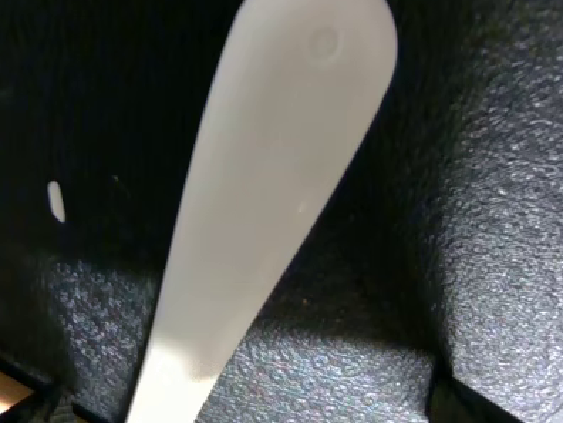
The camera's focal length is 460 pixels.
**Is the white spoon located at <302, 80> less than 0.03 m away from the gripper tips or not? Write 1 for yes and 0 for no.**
0

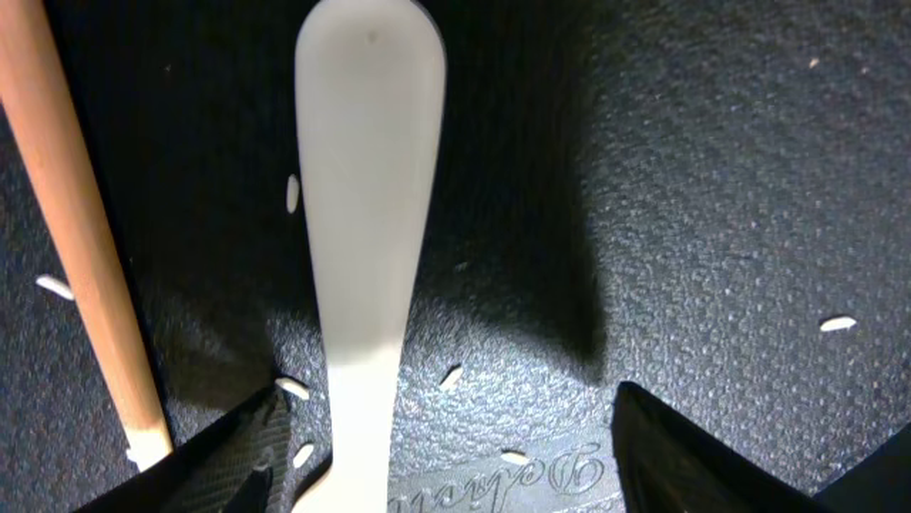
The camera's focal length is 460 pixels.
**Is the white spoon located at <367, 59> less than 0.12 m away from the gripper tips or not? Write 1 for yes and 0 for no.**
1

